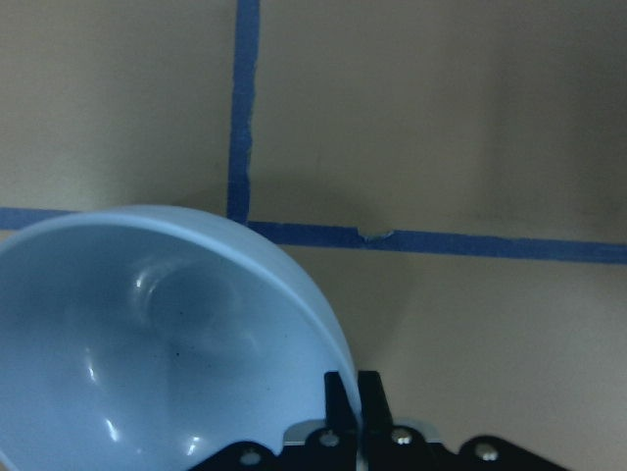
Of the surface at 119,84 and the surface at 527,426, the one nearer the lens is the surface at 119,84.
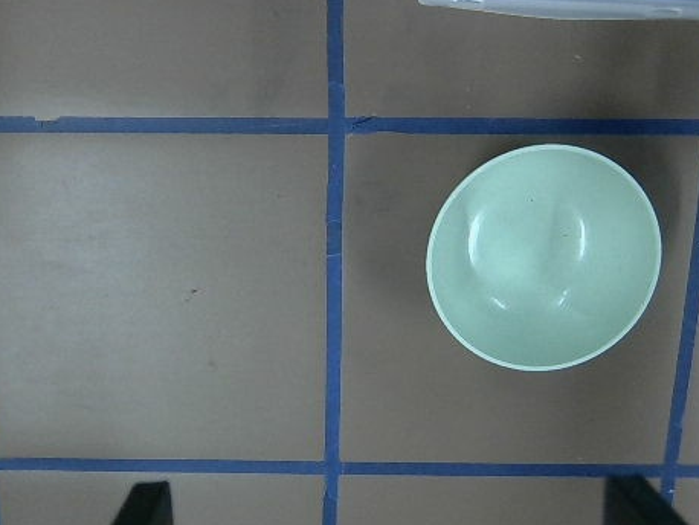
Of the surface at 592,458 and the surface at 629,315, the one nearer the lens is the surface at 629,315.
